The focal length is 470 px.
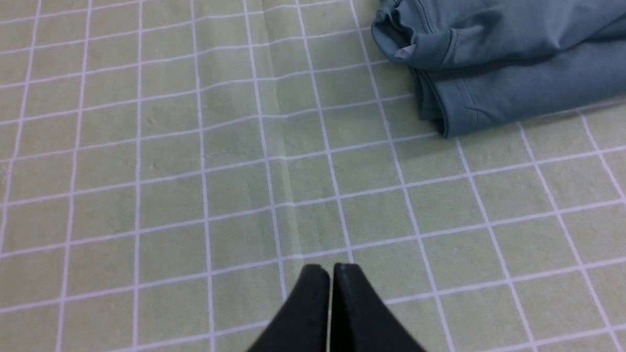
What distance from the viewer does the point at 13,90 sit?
397 millimetres

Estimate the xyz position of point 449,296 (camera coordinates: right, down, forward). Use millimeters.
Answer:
(85, 75, 292)

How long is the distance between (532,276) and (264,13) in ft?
0.995

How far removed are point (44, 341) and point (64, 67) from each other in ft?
0.745

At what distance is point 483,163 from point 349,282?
261 mm

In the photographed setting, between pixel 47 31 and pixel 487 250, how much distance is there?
1.346ft

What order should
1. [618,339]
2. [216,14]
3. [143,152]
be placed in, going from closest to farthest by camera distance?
[618,339] < [143,152] < [216,14]

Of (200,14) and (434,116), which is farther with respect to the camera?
(200,14)

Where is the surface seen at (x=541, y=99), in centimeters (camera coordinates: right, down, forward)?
(16.1, -5.4, 33.3)

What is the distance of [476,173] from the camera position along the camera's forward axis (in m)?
0.332

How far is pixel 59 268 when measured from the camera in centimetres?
31.8

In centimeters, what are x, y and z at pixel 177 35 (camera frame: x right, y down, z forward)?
(-11.8, -12.2, 41.7)

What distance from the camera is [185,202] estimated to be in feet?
1.100

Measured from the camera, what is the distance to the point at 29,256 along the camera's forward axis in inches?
12.71

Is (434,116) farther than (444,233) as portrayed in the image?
Yes

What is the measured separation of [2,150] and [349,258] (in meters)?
0.278

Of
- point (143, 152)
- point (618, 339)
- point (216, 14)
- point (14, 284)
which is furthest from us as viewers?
point (216, 14)

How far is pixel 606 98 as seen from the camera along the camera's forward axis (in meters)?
0.354

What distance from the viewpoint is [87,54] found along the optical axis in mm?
412

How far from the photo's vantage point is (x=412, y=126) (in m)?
0.355

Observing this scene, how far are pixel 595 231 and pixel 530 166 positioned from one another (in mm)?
59

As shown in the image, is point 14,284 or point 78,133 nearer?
point 14,284

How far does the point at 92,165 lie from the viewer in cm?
35.5
